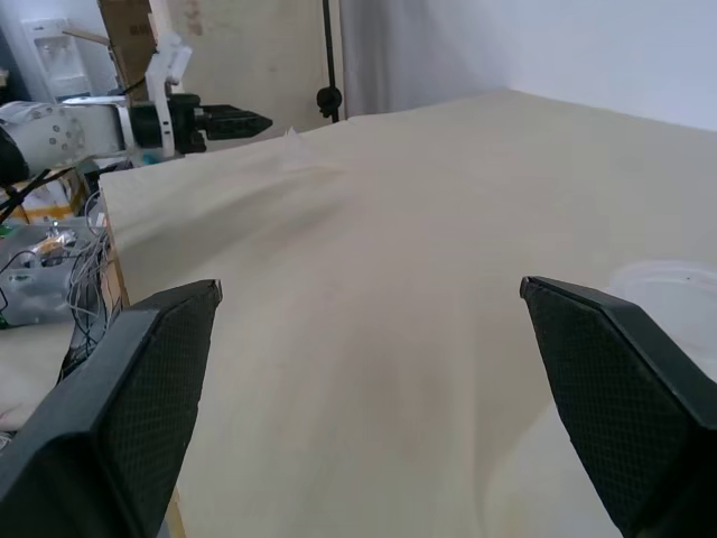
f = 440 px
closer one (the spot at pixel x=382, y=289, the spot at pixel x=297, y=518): the spot at pixel x=297, y=518
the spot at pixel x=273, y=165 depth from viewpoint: 58.7 cm
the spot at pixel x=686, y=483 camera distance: 5.8 cm
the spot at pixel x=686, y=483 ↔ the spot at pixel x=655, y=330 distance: 2.3 cm
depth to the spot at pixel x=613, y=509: 7.0 cm
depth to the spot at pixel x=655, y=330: 7.0 cm
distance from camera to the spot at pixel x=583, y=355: 7.8 cm
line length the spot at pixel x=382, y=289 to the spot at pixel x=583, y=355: 26.5 cm
